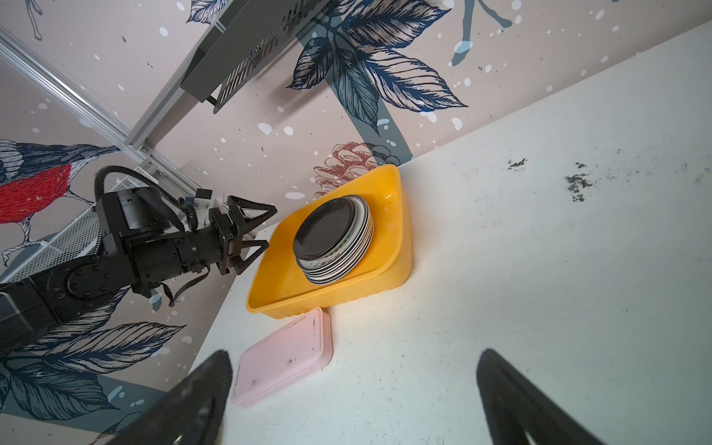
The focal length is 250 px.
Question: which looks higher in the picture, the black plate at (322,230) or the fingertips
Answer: the black plate at (322,230)

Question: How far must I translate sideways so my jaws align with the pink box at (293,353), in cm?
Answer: 9.6 left

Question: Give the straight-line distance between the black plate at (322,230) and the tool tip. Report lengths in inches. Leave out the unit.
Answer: 16.6

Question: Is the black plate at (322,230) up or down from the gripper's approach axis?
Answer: down

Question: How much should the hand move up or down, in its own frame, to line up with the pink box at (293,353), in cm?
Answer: 27.2 down

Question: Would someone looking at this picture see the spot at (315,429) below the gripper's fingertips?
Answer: yes

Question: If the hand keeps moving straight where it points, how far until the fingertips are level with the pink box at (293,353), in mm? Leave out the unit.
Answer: 206

